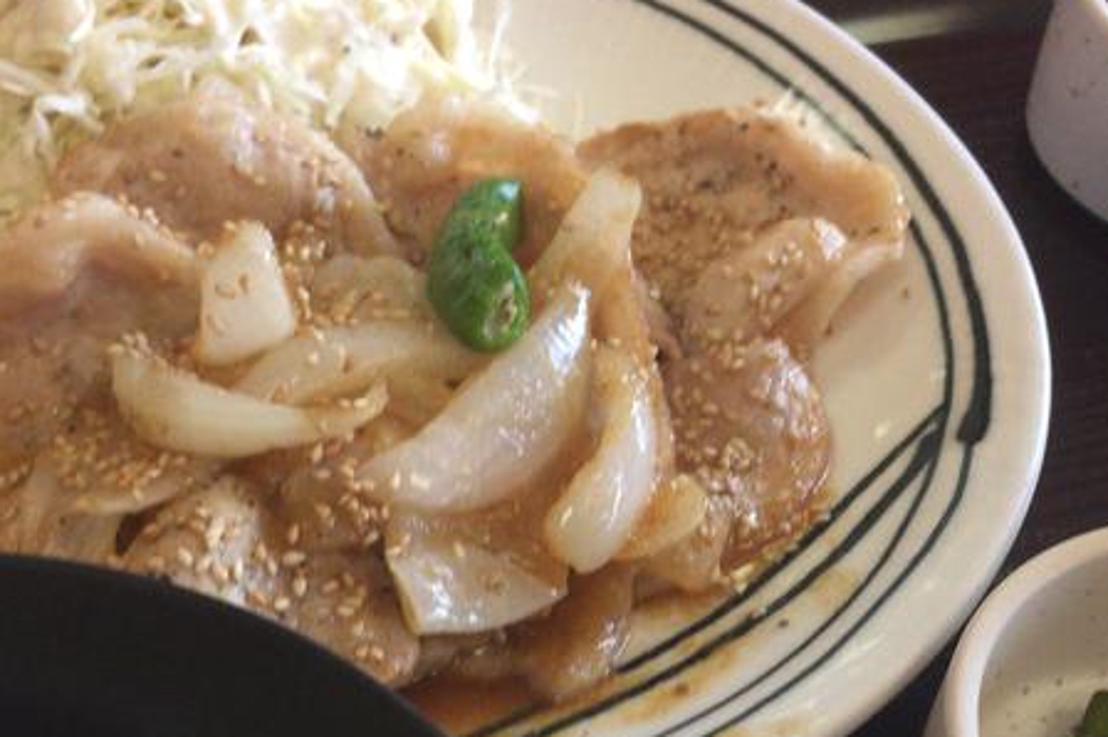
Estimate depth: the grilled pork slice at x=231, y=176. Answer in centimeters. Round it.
Approx. 36 cm.

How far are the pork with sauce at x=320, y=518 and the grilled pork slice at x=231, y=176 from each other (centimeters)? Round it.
Approx. 6 cm.

